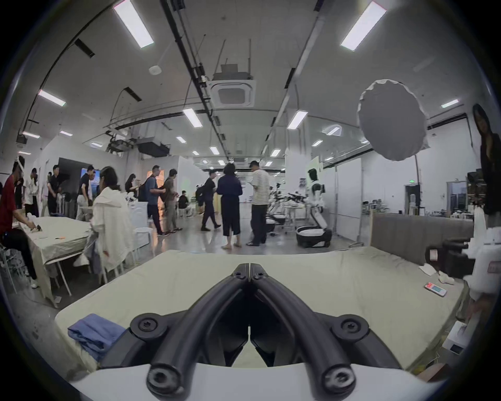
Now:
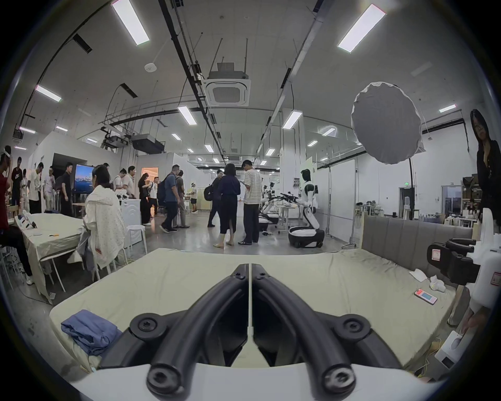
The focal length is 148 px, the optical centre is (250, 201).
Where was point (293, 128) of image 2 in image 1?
[298, 128]
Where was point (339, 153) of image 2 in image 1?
[343, 153]
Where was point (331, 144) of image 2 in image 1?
[336, 144]
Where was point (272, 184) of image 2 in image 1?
[278, 185]
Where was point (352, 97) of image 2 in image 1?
[357, 95]
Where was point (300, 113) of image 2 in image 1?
[305, 113]
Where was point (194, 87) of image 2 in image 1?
[199, 89]
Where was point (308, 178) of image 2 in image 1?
[314, 178]
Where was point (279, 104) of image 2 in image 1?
[283, 104]
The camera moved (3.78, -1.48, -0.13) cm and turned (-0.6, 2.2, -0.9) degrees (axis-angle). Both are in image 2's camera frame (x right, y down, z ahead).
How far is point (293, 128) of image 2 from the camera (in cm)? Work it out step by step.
Match in image 1: (298, 128)
Lens distortion: too large to triangulate
Estimated depth ≈ 638.4 cm
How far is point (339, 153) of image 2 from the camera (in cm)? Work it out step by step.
Match in image 1: (343, 153)
Lens distortion: too large to triangulate
Estimated depth ≈ 845.1 cm
